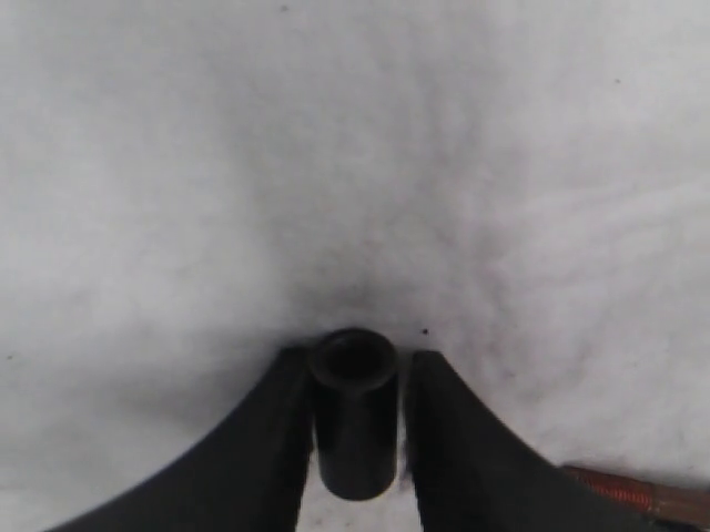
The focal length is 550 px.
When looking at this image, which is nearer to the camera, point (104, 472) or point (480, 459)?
point (480, 459)

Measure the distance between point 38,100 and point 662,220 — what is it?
0.384 ft

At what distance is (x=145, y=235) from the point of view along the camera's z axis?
9.8 centimetres

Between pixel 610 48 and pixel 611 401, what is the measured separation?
9.0 centimetres

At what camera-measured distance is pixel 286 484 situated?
8.7 centimetres

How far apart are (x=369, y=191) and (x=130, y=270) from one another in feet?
0.153

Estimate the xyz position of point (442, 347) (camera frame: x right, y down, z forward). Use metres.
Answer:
(0.019, 0.024, 0.123)

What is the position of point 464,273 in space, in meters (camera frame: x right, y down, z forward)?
(0.022, 0.006, 0.114)

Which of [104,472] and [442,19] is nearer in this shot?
[442,19]

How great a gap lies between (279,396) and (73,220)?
0.152ft

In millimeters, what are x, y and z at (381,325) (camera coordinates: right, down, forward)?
(5, 18, 117)

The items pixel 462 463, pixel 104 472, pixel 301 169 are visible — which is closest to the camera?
pixel 462 463

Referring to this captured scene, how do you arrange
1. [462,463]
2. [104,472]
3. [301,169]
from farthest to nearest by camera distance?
1. [104,472]
2. [301,169]
3. [462,463]

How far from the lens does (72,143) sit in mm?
88

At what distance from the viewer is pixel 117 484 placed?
12.9cm

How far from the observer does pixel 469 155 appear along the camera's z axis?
100 millimetres

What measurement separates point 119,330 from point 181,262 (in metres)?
0.020

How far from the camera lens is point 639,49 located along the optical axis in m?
0.095

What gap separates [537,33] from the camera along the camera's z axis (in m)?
0.091

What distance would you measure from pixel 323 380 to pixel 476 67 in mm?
62

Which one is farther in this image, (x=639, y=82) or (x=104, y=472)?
(x=104, y=472)

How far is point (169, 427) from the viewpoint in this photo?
0.402 ft

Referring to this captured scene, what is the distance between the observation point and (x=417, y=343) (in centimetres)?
12.1
